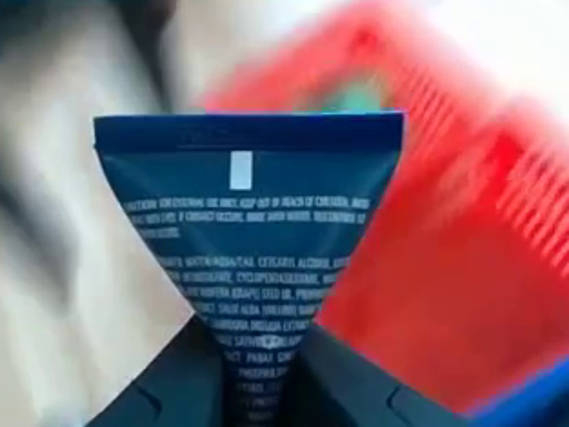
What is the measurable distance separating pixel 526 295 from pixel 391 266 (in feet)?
0.225

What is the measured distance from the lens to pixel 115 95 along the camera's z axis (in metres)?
0.449

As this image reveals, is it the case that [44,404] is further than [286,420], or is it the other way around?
[44,404]

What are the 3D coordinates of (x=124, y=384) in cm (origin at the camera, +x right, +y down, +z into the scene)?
(-9.6, 10.3, 34.1)

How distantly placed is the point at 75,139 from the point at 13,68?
11.5 centimetres

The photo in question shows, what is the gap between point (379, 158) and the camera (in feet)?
0.288

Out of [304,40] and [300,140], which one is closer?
[300,140]

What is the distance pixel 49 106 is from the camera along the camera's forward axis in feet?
1.509

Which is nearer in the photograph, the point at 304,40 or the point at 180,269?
the point at 180,269

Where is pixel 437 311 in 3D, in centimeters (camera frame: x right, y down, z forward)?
(8.0, 5.3, 32.5)

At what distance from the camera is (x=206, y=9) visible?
469mm

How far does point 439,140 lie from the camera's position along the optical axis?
309mm

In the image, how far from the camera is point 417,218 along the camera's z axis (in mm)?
345

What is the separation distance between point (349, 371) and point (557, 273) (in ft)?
0.903

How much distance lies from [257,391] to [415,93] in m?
0.304

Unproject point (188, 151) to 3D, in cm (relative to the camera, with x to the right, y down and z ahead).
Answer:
(-1.4, -0.9, 8.6)

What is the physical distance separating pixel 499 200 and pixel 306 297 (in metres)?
0.282

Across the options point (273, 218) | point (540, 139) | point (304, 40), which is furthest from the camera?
point (304, 40)

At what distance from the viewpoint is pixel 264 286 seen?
0.283ft

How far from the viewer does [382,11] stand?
0.374 metres

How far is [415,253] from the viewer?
13.45 inches

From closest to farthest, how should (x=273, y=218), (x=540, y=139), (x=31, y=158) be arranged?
(x=273, y=218) < (x=540, y=139) < (x=31, y=158)

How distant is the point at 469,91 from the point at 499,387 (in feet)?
0.543
